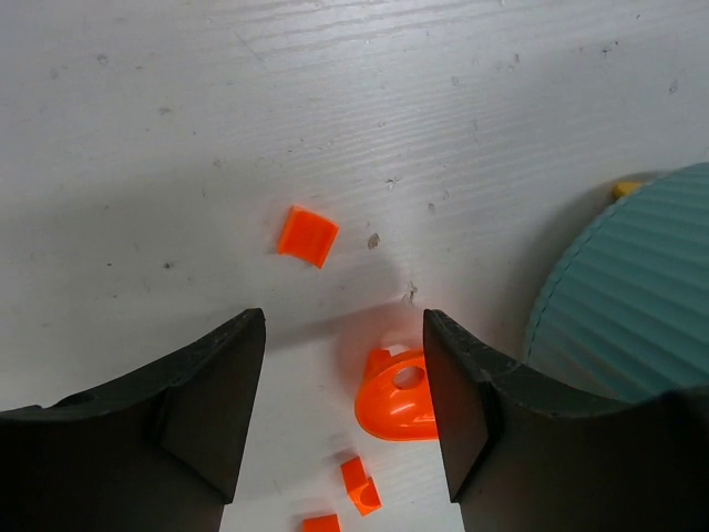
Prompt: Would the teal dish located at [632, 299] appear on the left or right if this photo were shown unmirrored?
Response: right

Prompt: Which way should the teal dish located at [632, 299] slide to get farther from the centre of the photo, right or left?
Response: right

